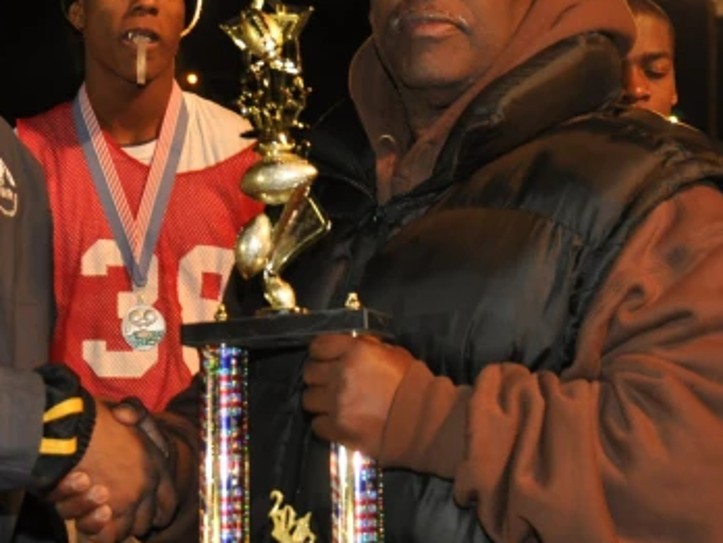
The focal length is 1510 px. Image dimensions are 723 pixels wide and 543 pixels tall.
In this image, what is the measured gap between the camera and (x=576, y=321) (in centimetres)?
249

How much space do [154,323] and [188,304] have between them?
15cm

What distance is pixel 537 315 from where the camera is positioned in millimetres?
2473

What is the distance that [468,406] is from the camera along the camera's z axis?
2366 millimetres

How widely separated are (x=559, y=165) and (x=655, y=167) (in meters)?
0.16

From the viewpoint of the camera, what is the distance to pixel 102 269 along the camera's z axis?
444 centimetres

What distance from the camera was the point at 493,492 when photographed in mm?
2324

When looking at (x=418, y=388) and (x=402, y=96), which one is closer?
(x=418, y=388)

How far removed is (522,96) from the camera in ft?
8.60

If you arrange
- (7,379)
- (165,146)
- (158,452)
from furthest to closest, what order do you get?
(165,146) → (158,452) → (7,379)

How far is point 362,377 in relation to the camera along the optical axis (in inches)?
95.8

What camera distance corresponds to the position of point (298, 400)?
277cm

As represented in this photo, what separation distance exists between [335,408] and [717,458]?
60 centimetres

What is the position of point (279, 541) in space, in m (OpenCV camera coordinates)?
(-0.14, 0.47, 2.66)

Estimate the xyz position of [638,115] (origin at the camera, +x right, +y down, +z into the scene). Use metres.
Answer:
(0.49, -0.28, 2.71)

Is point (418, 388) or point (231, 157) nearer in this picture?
point (418, 388)

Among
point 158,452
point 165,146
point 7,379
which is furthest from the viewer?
point 165,146

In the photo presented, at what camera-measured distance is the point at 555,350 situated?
2.49 m

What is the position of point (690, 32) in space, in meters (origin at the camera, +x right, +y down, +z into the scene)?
(6.27, -4.56, 29.21)

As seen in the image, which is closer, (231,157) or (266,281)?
(266,281)

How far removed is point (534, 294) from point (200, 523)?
779 millimetres

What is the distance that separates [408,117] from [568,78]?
17.7 inches

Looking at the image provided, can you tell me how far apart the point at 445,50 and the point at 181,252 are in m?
1.87
